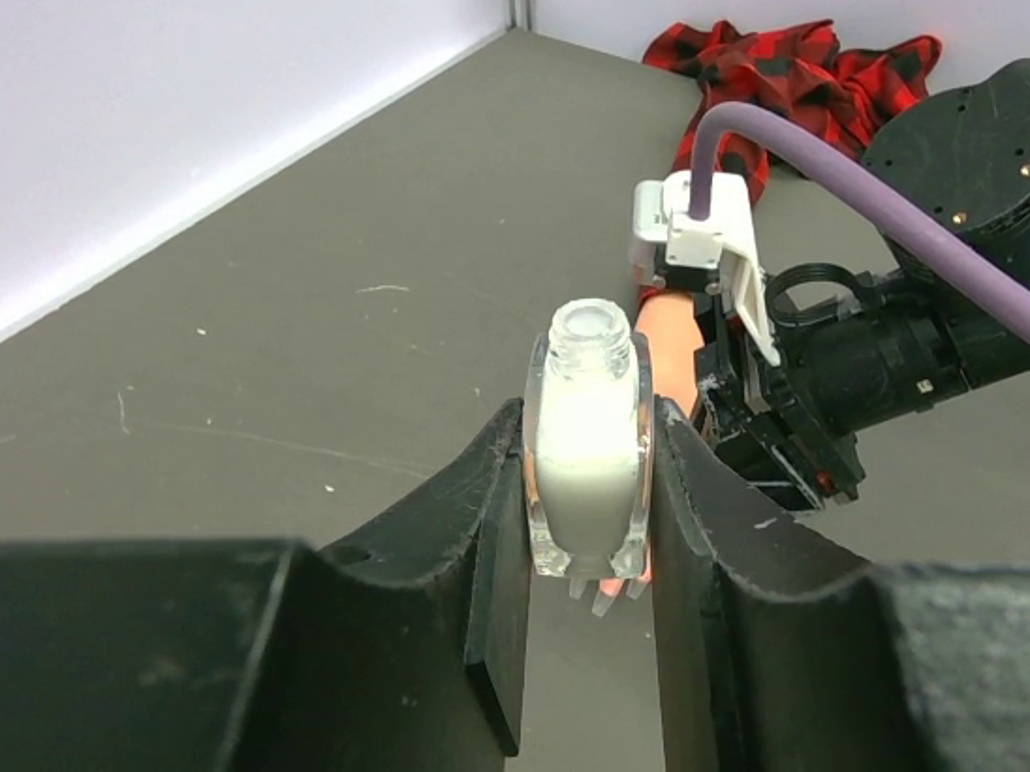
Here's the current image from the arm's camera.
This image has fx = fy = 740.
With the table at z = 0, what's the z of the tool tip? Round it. The tips are 0.27 meters up.
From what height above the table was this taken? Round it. The camera is at 0.39 meters.
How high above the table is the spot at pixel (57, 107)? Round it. It's 0.12 meters up.
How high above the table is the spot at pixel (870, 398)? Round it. It's 0.17 meters up.
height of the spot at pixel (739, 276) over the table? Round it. Its height is 0.21 meters.
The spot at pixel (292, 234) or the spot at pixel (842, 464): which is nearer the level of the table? The spot at pixel (292, 234) is lower.
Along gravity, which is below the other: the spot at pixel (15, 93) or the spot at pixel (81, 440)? The spot at pixel (81, 440) is lower.
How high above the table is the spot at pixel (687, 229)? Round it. It's 0.23 meters up.
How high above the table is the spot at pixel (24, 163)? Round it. It's 0.09 meters up.
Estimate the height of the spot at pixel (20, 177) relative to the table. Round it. Its height is 0.09 meters.
